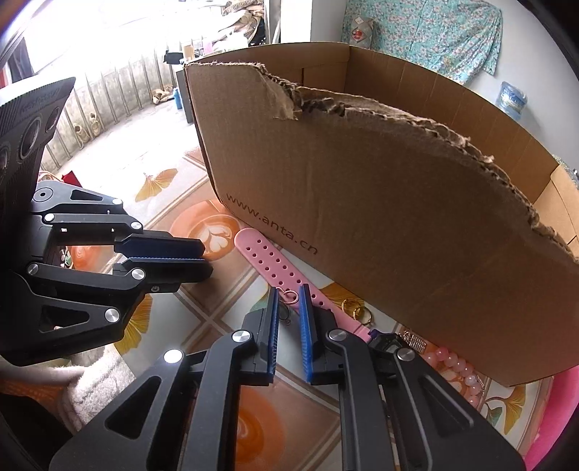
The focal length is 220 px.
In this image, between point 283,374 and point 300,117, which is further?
point 283,374

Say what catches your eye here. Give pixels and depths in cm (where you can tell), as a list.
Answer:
- pink watch strap (269,261): 14.6 cm
- thin gold ring charm (290,295)

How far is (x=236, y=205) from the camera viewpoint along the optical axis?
0.155 metres

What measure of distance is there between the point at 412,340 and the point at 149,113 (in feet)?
7.448

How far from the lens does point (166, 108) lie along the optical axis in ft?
4.959

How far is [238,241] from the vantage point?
0.156 metres

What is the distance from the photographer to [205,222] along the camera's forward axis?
0.551ft

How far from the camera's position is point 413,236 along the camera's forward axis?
0.076 m

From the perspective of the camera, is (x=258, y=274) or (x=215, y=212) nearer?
(x=258, y=274)

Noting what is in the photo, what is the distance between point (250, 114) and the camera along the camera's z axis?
85 mm

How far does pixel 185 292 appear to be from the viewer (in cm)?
13.4

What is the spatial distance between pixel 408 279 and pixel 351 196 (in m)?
0.049

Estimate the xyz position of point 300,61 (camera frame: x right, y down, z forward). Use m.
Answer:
(0.011, -0.152, 0.145)

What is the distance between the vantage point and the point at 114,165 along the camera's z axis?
105.4 cm

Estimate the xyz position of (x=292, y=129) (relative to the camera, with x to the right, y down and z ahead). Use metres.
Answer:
(0.002, -0.042, 0.078)

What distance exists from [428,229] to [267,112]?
0.076m

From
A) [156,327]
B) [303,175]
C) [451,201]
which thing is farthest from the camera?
[156,327]

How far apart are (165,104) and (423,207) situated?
230.7 cm
